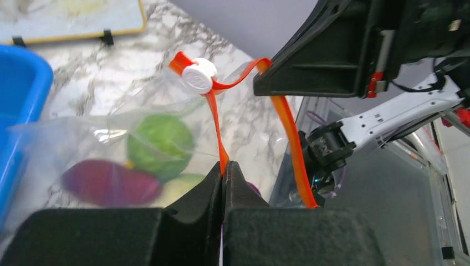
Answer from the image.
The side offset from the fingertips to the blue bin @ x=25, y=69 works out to 0.269 m left.
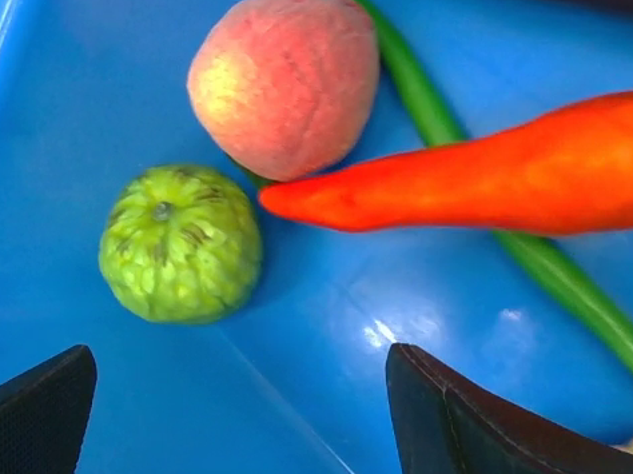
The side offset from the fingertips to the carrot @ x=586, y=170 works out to 0.097 m right.
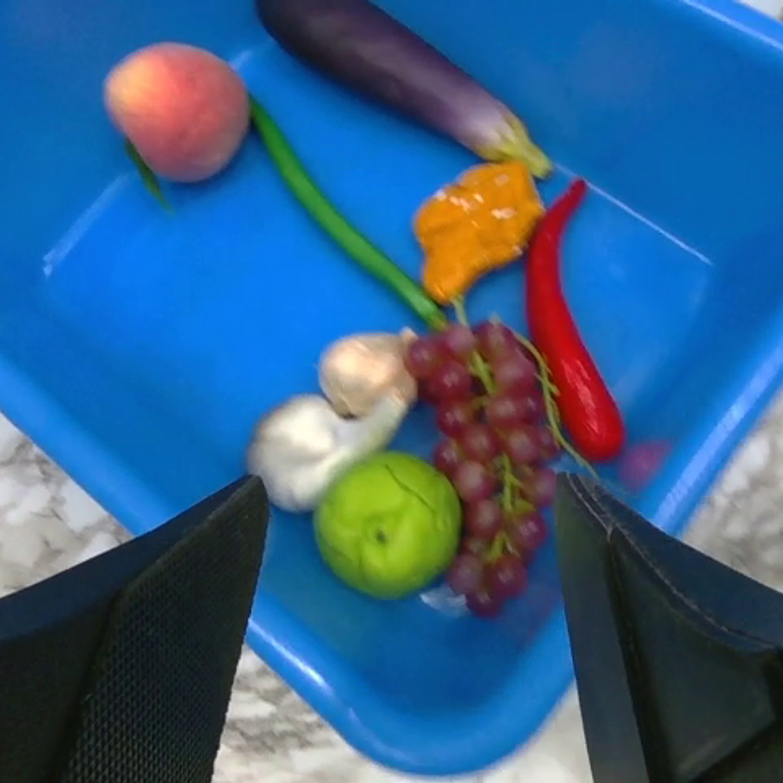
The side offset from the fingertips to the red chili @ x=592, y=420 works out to 0.079 m right.
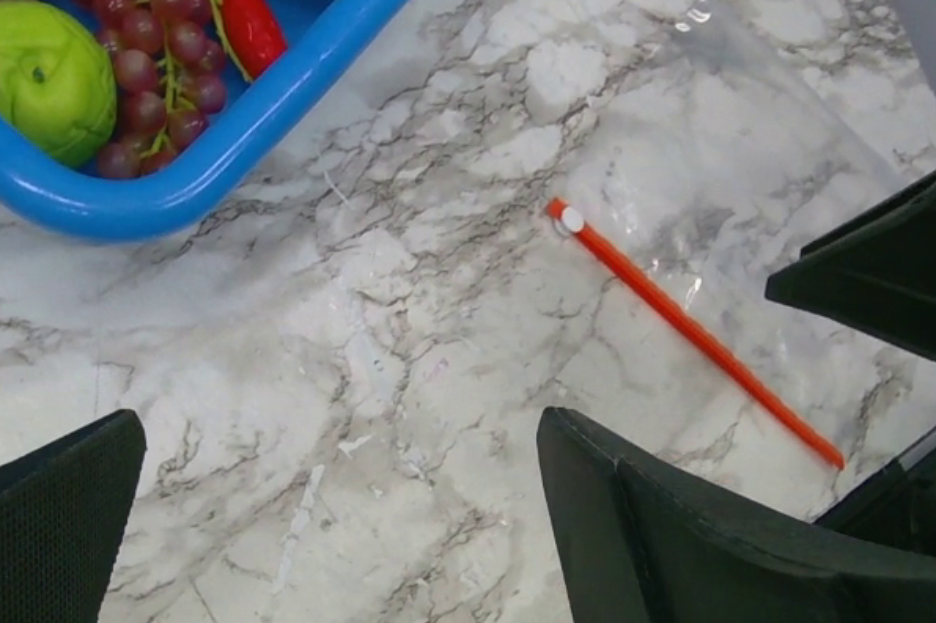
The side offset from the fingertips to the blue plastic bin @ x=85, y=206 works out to 0.073 m left.
